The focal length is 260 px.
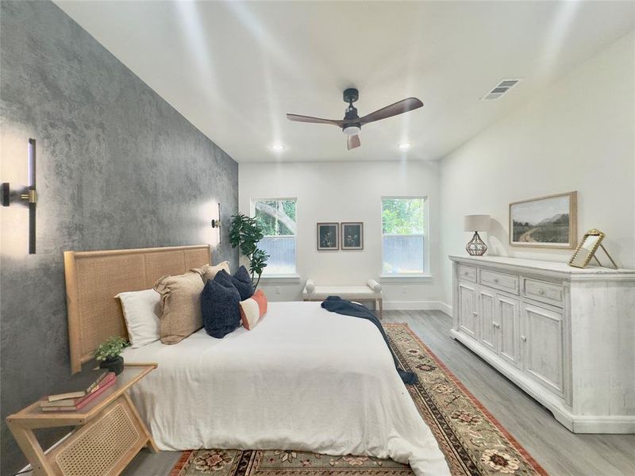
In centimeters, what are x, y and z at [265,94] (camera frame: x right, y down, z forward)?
(-51, -140, 255)

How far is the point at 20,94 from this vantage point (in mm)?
1388

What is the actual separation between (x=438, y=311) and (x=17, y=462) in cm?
511

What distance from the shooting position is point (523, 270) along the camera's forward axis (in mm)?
2297

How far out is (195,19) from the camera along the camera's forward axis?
167 cm

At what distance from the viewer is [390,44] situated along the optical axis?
190 centimetres

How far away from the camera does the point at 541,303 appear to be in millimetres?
2156

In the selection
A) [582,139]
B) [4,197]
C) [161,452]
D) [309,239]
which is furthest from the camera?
[309,239]

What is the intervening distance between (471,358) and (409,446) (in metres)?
1.81

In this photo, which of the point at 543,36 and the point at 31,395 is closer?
the point at 31,395

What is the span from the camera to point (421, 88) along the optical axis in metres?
2.49

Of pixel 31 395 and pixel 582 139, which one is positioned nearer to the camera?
pixel 31 395

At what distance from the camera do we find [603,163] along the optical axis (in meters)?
2.05

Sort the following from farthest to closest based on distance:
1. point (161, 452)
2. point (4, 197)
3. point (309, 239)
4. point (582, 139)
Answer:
point (309, 239)
point (582, 139)
point (161, 452)
point (4, 197)

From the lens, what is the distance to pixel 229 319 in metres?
2.03

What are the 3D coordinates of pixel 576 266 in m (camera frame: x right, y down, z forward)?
(2.09, 0.23, 2.11)

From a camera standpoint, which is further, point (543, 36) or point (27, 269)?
point (543, 36)

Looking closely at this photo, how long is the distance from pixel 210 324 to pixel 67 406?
2.82 ft

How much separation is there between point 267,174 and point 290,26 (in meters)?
3.35

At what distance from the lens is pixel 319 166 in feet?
16.4

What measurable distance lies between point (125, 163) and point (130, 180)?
0.47ft

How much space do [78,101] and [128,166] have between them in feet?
1.80

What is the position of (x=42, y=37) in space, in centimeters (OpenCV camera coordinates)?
(-158, -115, 150)
